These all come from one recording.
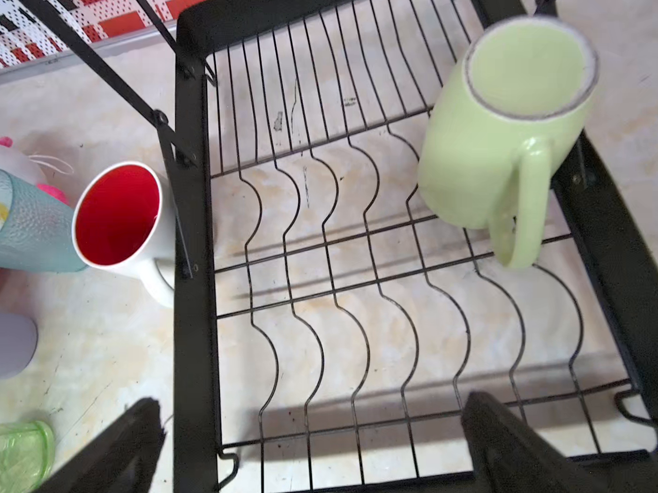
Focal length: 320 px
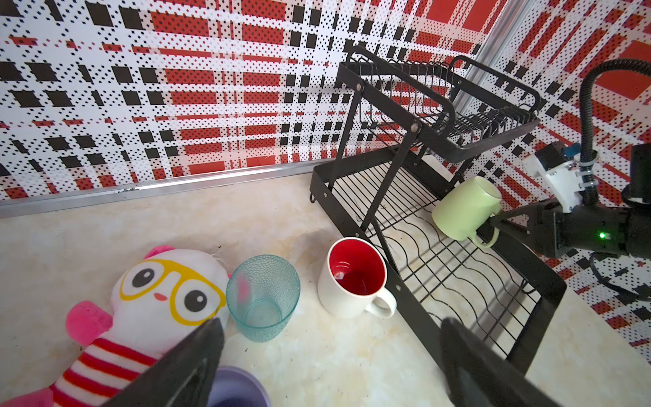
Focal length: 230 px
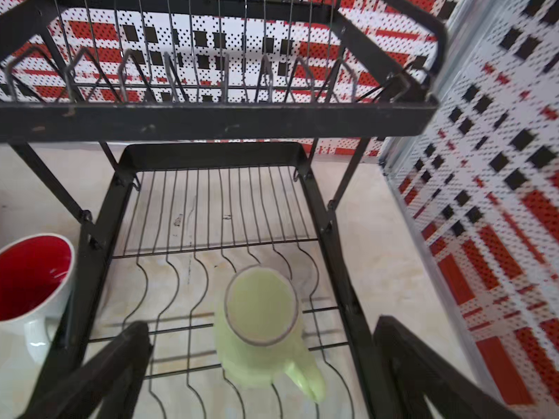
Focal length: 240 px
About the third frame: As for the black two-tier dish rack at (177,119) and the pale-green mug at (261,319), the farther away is the pale-green mug.
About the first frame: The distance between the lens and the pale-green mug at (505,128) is 6.1 inches.
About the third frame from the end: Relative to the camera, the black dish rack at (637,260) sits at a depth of 7.4 inches.
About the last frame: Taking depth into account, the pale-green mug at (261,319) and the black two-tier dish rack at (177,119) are 5.4 inches apart.
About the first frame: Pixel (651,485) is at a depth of 7.1 inches.
